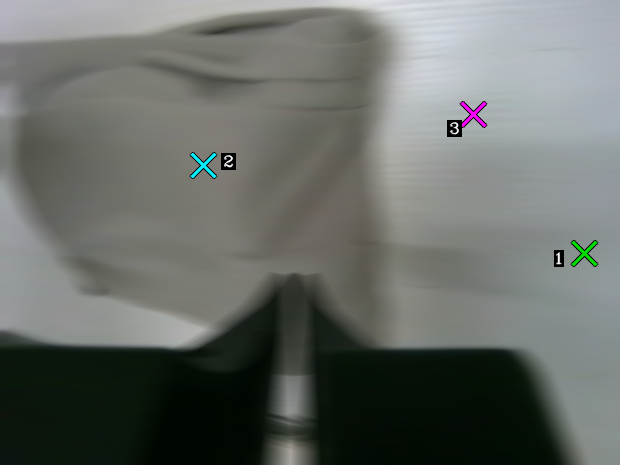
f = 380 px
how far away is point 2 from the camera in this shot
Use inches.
about 8.7 inches
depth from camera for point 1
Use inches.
about 7.7 inches
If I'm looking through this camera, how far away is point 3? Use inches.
about 7.4 inches
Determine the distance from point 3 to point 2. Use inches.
about 5.9 inches
